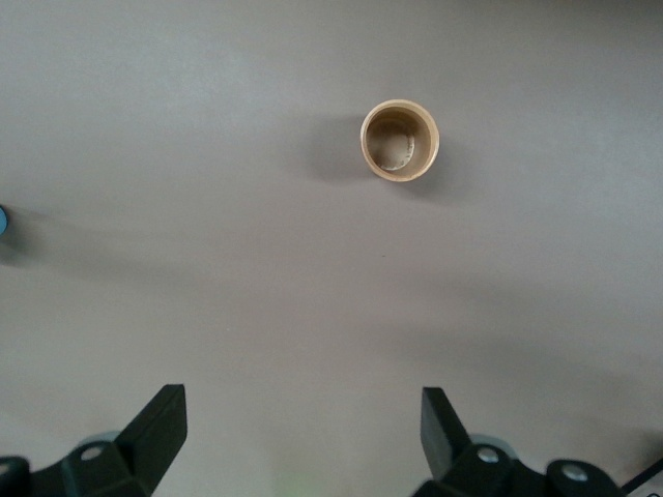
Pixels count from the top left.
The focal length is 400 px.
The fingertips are 407 millimeters off the work surface.
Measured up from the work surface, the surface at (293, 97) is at 0 millimeters.
